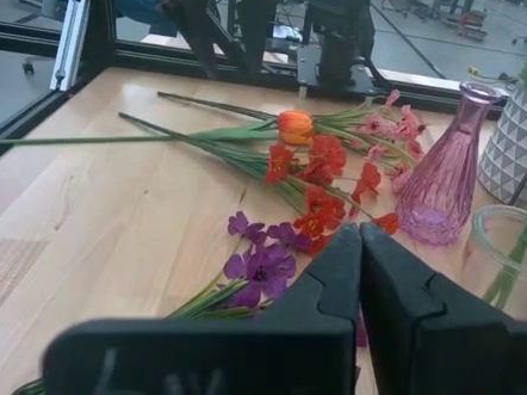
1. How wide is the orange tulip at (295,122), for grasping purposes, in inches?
1.6 in
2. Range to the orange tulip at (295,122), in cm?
45.9 cm
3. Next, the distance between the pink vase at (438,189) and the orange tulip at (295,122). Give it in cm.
18.9 cm
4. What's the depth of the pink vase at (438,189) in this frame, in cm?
35.8 cm
